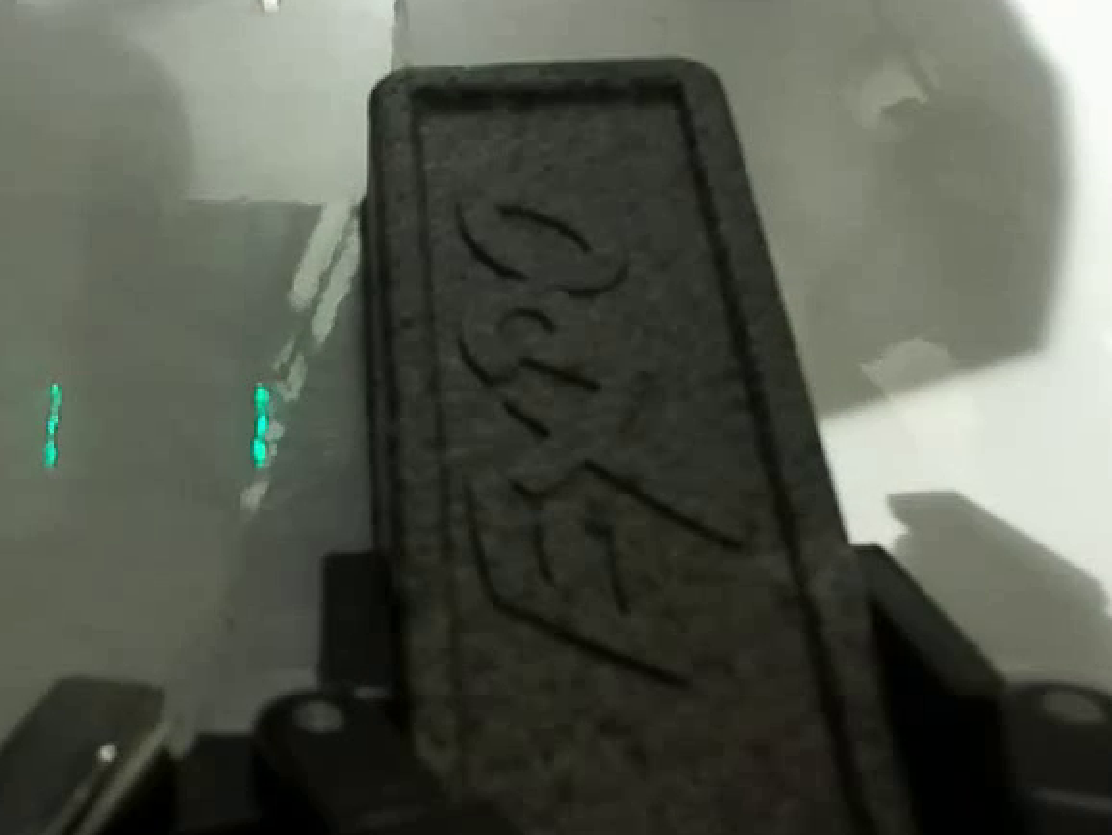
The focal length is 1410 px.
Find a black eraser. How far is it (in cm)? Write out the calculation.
Location: (610, 495)
Edges: (385, 555), (821, 449)
Size in pixels = sqrt((821 - 385)^2 + (555 - 449)^2) = 449 px
Physical size: about 4.9 cm
Distance from the camera = focal length * physical size / size in pixels = 1410 * 4.9 / 449 = 15.4 cm
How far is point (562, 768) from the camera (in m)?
0.14
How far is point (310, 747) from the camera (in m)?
0.12
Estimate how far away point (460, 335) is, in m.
0.16
